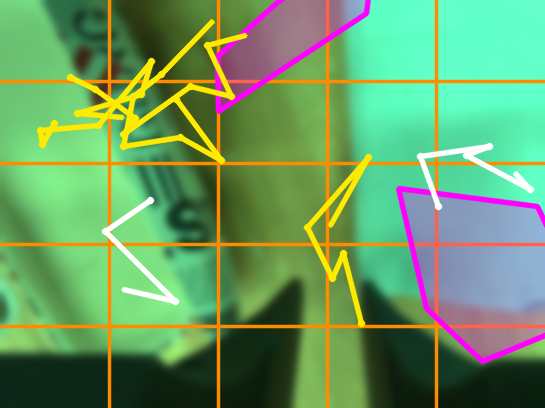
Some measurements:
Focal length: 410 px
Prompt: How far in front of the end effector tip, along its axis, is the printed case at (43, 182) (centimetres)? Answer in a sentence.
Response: I'd say 3.9 centimetres.

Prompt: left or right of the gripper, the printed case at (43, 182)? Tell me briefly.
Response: Left, no doubt.

